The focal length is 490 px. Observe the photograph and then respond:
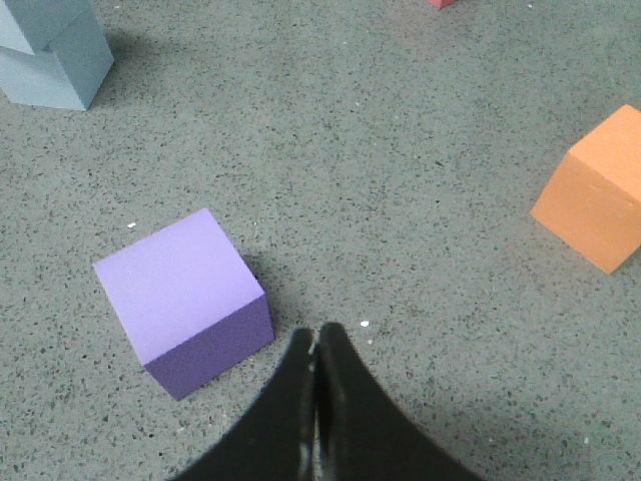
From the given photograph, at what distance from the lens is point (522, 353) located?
27.6 cm

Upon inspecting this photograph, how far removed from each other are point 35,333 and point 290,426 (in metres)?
0.26

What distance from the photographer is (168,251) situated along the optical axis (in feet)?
0.79

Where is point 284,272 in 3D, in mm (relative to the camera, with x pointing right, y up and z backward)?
(-20, -27, -302)

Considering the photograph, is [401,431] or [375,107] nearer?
[401,431]

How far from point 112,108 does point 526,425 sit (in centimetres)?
34.6

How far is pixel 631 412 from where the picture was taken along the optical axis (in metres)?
0.26

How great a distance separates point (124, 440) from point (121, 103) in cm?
24.5

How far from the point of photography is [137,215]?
32.4 cm

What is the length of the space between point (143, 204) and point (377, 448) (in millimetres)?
291

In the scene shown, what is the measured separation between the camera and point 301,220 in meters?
0.32

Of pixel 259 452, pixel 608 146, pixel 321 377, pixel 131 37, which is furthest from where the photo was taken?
pixel 131 37

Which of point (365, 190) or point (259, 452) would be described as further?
point (365, 190)

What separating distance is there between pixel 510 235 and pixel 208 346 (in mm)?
200

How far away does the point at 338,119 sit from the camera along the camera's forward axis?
372 millimetres

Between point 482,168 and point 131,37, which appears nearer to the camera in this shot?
point 482,168

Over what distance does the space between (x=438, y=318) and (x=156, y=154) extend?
0.22 meters

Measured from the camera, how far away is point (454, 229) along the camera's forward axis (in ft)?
1.05

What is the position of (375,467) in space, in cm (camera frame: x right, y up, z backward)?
(0.7, -3.1, -6.4)

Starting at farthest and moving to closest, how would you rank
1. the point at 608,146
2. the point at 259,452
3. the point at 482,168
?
the point at 482,168
the point at 608,146
the point at 259,452

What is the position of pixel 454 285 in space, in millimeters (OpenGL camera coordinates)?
(82, -34, -298)

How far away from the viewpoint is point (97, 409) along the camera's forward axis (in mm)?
258

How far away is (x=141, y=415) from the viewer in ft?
0.84
